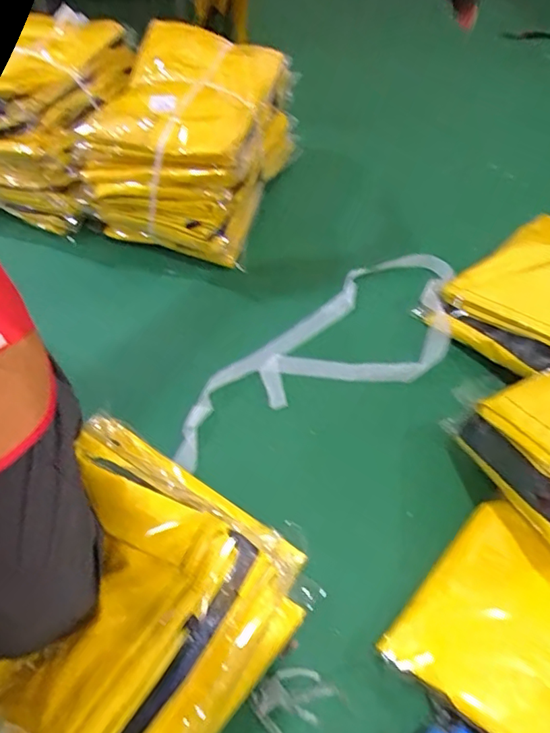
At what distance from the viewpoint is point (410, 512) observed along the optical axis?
2.255 ft

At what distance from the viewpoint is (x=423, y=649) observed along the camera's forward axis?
54.7cm

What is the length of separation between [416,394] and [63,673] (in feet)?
1.822

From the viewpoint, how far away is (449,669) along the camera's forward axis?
0.533 meters

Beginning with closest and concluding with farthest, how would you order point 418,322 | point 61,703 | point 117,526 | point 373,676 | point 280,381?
point 61,703
point 117,526
point 373,676
point 280,381
point 418,322

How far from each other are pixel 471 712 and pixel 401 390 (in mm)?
398

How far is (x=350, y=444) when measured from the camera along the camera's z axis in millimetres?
743

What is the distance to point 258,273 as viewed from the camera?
0.934 m

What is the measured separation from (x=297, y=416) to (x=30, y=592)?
1.389ft

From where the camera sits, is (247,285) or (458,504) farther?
(247,285)

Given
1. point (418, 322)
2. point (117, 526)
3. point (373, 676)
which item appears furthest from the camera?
point (418, 322)

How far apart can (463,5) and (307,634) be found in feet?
2.238

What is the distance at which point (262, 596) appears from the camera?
49.4 centimetres

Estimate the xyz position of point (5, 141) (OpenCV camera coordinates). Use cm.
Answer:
(-43.0, -35.9, 85.1)

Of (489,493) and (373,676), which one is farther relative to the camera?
(489,493)

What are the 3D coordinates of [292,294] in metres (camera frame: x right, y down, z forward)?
(0.029, -0.120, 0.890)

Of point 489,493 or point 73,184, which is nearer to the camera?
point 489,493

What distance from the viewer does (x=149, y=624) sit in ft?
1.416

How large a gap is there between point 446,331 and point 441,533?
310 millimetres

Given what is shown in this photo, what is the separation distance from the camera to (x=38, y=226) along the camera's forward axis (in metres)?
0.953

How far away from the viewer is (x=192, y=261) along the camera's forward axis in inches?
37.28

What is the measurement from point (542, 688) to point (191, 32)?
1.077m

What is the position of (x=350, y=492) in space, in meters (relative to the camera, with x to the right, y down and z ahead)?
(0.101, 0.169, 0.713)
